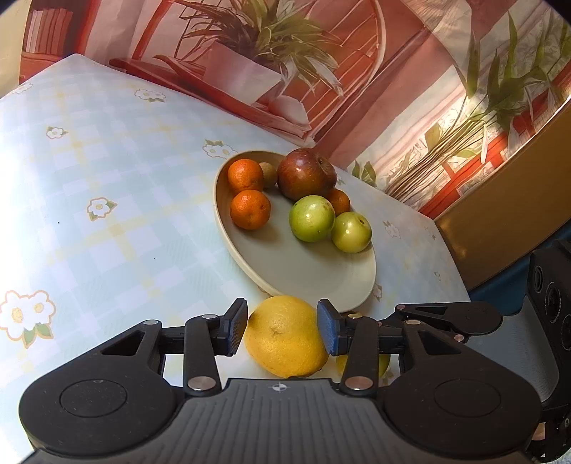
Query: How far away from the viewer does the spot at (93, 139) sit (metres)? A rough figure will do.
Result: 0.20 m
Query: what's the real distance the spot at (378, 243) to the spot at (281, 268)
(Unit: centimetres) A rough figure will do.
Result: 20 cm
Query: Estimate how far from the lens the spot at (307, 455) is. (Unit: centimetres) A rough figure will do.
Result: 4 cm
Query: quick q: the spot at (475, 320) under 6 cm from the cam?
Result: No
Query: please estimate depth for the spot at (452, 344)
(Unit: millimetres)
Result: 70 mm
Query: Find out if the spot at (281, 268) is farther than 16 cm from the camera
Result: Yes
